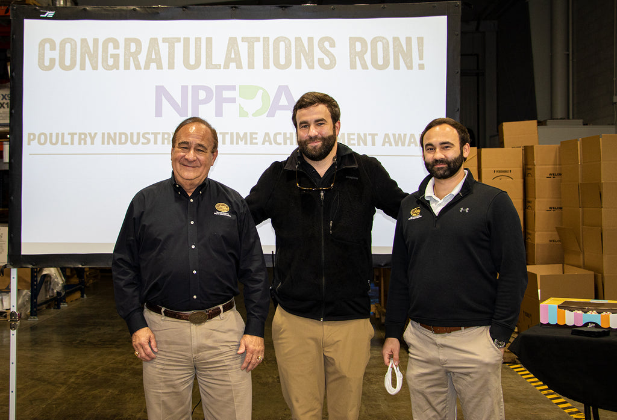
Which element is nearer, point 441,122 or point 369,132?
point 441,122

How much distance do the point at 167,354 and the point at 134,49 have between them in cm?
174

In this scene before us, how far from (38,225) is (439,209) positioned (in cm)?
221

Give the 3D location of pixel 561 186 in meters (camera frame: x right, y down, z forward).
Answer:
(2.59, -0.24, 4.55)

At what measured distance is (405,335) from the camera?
6.11 feet

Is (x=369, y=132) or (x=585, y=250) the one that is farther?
(x=585, y=250)

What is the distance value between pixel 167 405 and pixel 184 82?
1.70 m

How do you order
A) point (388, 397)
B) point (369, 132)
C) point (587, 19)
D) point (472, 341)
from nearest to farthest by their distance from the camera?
point (472, 341) < point (369, 132) < point (388, 397) < point (587, 19)

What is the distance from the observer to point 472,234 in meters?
1.71

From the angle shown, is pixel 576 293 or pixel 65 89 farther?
pixel 576 293

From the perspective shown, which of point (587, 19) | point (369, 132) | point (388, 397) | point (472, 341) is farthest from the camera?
point (587, 19)

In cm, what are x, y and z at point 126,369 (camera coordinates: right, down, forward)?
(-160, 140, 393)

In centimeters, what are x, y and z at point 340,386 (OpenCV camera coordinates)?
(14, 76, 191)

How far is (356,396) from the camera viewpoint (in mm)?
1892

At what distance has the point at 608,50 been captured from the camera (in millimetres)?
6824

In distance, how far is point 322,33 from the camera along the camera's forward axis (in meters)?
2.52

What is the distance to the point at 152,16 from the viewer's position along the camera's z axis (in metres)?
2.54

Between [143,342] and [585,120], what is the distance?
8.25m

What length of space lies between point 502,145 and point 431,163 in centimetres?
429

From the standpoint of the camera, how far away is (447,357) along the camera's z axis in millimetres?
1731

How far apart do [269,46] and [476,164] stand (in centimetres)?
333

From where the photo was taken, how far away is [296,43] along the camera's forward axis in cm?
253

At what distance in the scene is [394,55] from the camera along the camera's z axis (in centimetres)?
252
